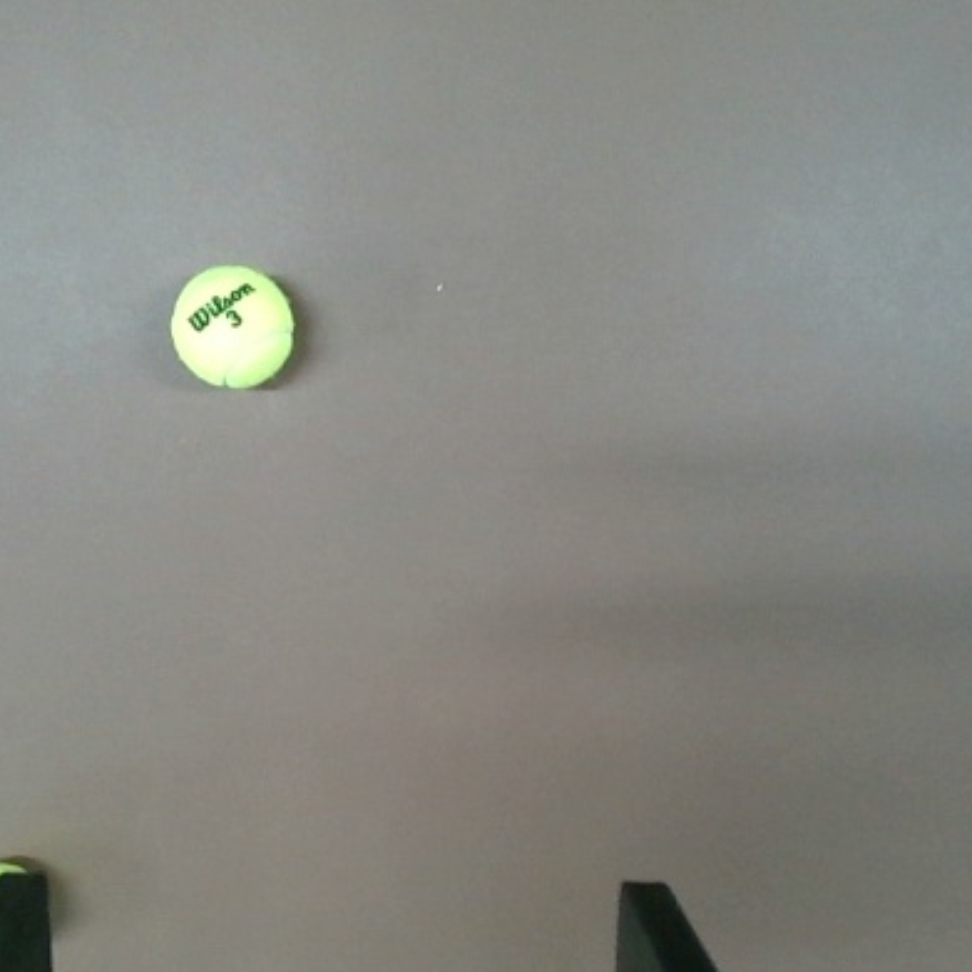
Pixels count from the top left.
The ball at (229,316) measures 2.7 inches across.
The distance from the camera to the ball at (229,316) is 20.7 inches.
